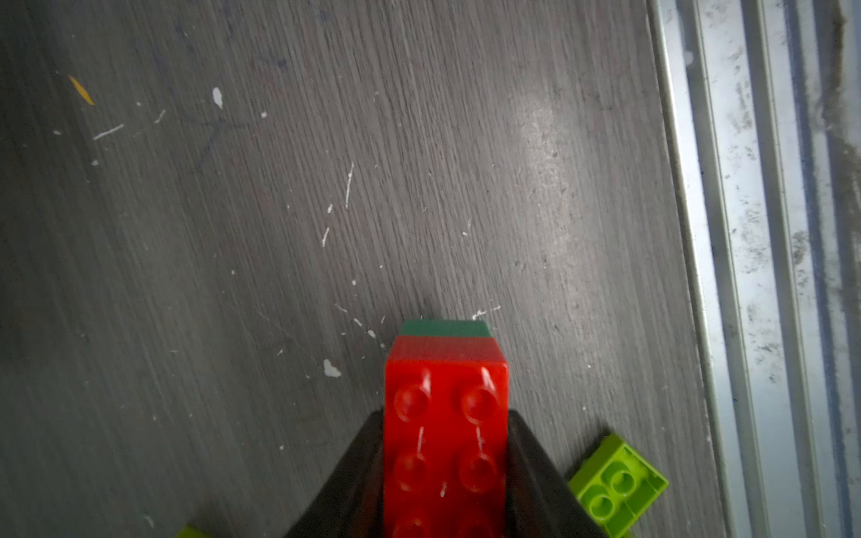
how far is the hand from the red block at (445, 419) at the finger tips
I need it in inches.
It measures 1.1 in.

